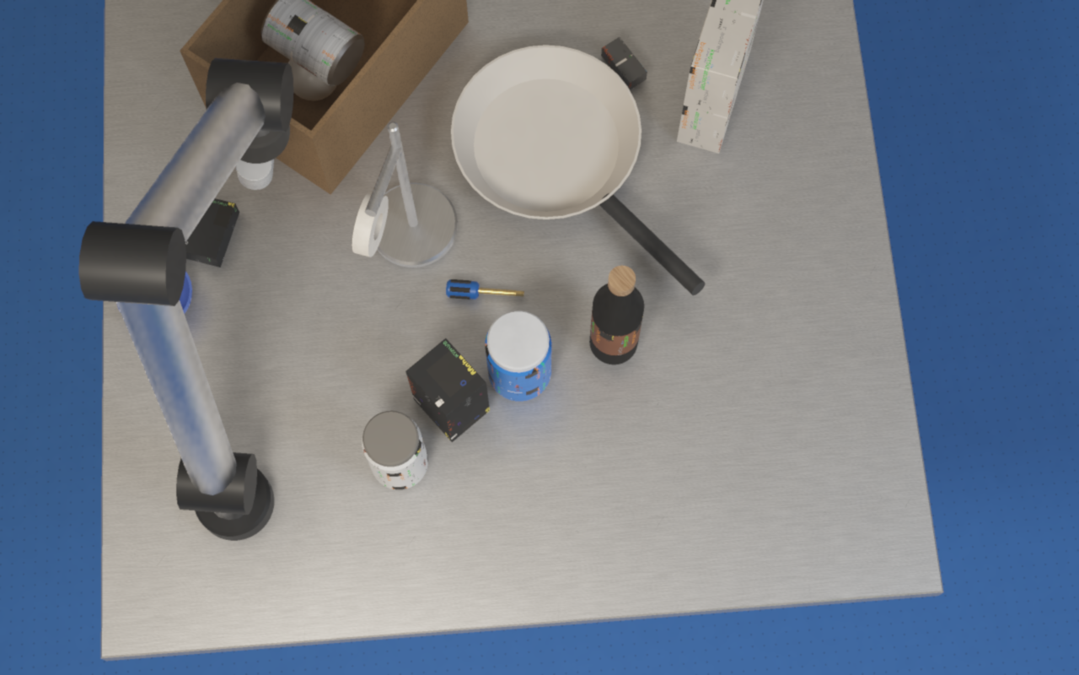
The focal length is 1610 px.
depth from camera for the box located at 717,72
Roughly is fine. ~6 ft
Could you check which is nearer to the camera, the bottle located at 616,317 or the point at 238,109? the point at 238,109
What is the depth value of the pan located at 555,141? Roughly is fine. ~7 ft
